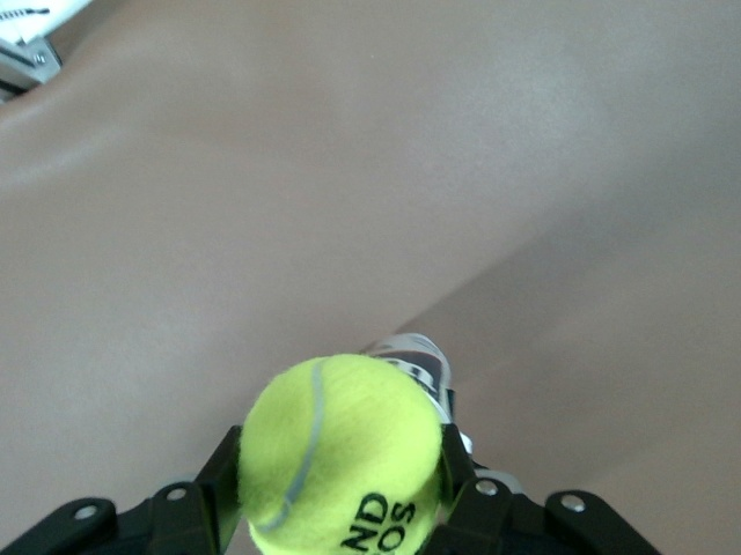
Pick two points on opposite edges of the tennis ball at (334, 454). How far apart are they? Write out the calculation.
Physical size ≈ 5.9 cm
Opposite edges: (240, 454), (439, 454)
Apparent size = 439 − 240 = 199 px
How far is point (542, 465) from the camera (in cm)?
43.4
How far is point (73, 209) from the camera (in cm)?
42.9
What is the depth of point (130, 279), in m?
0.434
